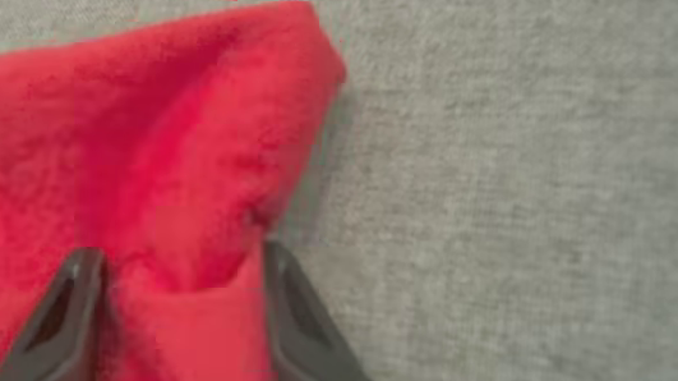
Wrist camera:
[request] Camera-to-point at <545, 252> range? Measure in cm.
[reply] ~9.2 cm
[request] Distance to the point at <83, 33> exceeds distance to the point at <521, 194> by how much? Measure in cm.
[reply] ~3.9 cm
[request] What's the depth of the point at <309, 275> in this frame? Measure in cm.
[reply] ~9.7 cm
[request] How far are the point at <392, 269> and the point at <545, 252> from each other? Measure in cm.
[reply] ~1.9 cm
